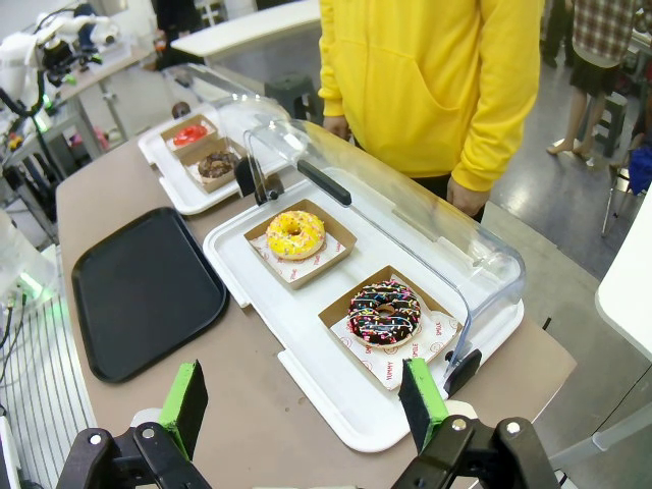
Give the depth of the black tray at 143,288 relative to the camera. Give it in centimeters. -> 59.4
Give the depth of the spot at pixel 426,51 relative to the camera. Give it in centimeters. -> 47.1
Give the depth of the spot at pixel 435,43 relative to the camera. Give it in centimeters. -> 45.5
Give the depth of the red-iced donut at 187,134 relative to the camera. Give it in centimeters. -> 87.3
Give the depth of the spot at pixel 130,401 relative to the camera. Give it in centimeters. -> 45.1
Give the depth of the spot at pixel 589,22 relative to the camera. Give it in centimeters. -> 135.3
